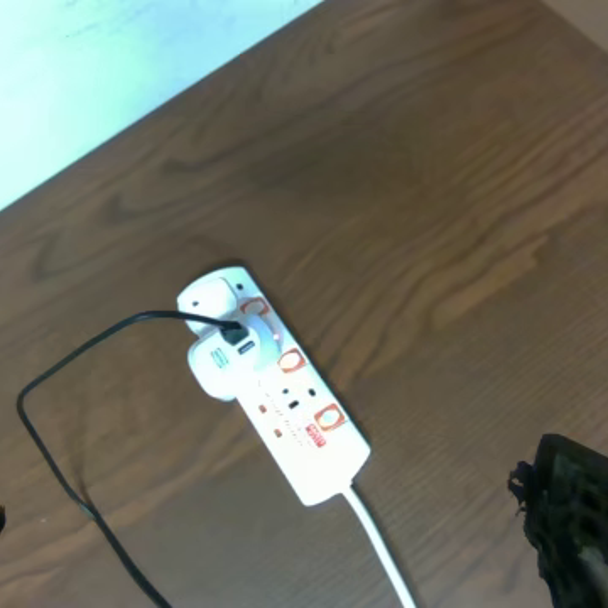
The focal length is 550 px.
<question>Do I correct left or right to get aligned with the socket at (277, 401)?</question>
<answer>To bring the tool in line with the socket at (277, 401), nudge it right.</answer>
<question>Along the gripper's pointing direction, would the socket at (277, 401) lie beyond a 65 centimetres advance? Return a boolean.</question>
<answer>false</answer>
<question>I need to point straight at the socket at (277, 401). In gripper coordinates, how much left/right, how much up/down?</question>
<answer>To center the socket at (277, 401) on the tool axis, the gripper moves 3.2 centimetres right and 18.0 centimetres down.</answer>
